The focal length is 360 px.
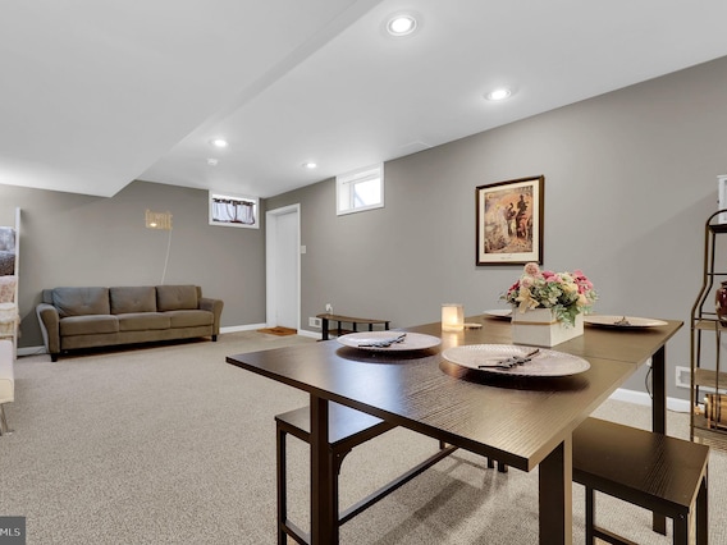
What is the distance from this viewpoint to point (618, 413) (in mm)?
2624

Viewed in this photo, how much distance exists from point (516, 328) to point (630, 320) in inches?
31.7

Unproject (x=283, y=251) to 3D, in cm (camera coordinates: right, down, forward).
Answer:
(-145, -38, 649)

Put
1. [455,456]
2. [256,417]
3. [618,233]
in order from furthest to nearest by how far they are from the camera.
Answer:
[618,233]
[256,417]
[455,456]

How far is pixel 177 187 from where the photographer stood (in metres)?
5.62

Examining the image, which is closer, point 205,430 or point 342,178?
point 205,430

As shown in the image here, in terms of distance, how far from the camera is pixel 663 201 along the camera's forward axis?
8.95ft

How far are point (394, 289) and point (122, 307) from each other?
3734mm

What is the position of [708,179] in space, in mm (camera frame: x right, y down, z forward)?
(2317, -625, 2564)

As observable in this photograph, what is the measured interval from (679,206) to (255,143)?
3724 millimetres

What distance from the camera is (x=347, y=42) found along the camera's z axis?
7.34 ft

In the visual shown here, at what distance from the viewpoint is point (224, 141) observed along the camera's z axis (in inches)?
150

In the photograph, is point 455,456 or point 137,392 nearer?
point 455,456

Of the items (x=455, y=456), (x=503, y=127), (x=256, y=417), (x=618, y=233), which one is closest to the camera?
(x=455, y=456)

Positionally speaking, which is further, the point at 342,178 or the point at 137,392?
the point at 342,178

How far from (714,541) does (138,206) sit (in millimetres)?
6333

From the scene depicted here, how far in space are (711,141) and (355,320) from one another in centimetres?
343

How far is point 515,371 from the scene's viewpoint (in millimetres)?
784

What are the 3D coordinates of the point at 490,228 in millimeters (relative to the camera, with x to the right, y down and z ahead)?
(1226, -427, 3588)

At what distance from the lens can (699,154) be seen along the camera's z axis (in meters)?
2.60

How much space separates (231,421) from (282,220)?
4578 millimetres

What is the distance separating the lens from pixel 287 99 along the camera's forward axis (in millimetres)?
2929

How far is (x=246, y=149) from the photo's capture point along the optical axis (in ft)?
13.2
